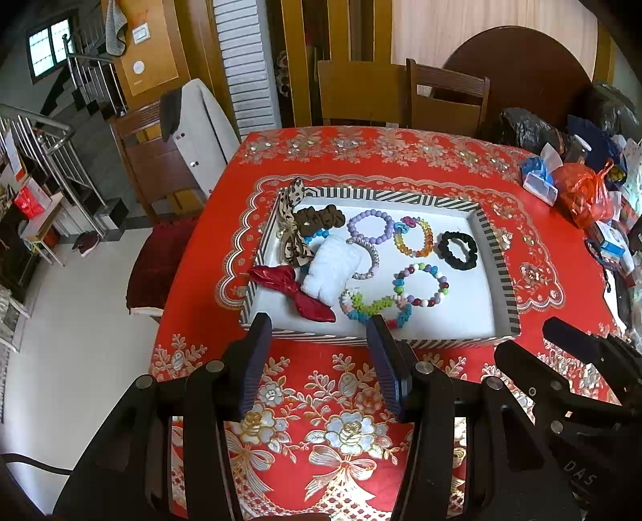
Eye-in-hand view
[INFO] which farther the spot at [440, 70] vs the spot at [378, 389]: spot at [440, 70]
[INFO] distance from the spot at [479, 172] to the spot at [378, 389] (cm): 51
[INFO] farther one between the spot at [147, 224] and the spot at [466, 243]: spot at [147, 224]
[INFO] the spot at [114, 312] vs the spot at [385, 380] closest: spot at [385, 380]
